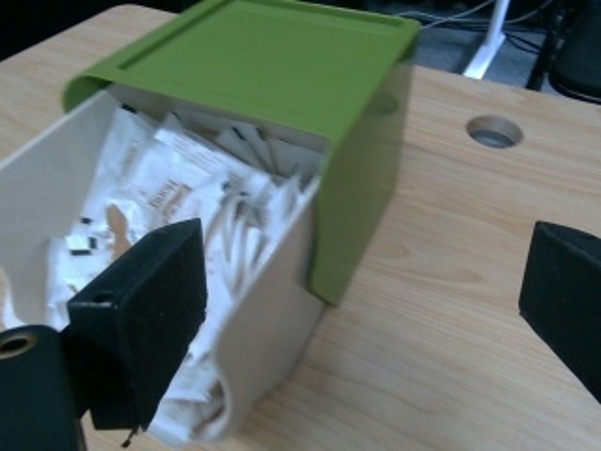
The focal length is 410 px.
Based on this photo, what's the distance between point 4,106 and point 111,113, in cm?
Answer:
~30 cm
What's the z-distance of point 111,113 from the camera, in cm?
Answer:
~22 cm
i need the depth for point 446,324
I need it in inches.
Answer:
~10 in
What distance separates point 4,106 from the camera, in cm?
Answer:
~44 cm
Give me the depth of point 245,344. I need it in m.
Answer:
~0.15 m
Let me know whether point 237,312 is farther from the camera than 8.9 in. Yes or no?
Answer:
no
